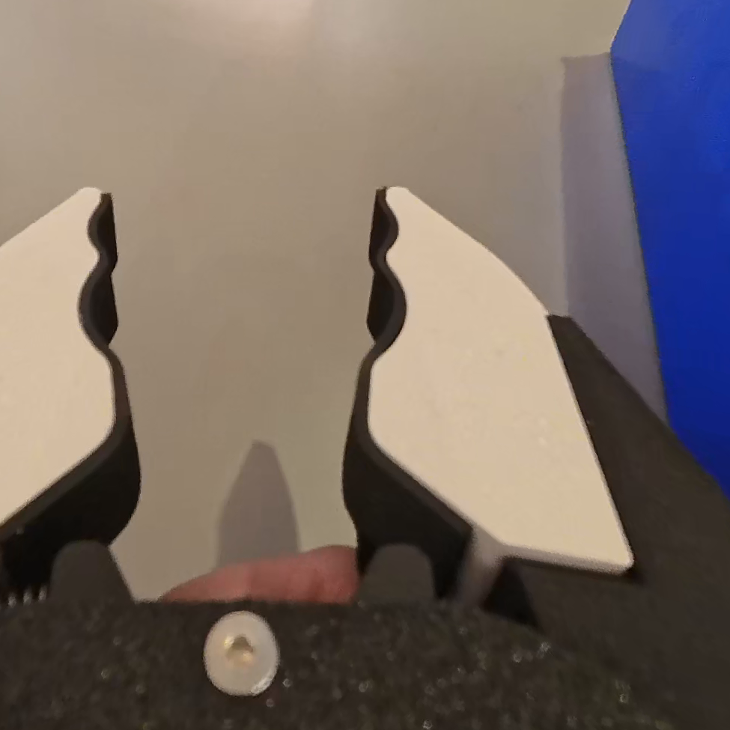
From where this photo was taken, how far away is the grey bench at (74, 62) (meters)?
0.267
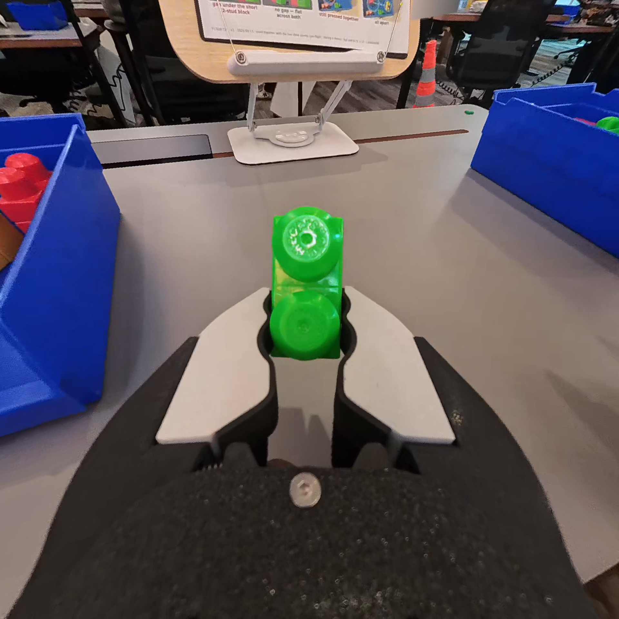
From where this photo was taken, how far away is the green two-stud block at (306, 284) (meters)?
0.108
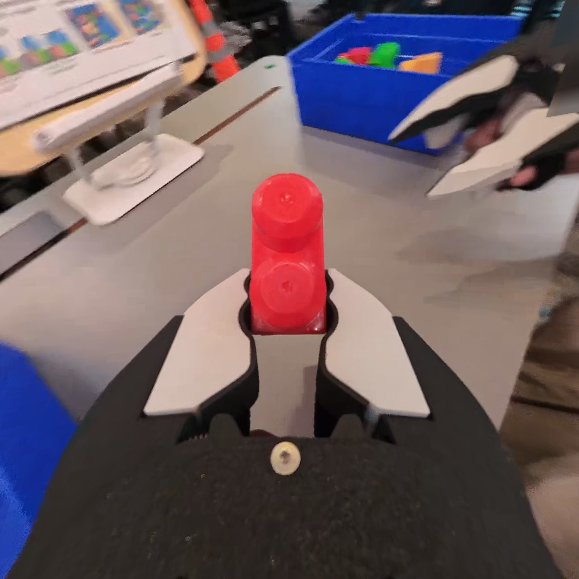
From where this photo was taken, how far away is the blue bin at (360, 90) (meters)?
0.362
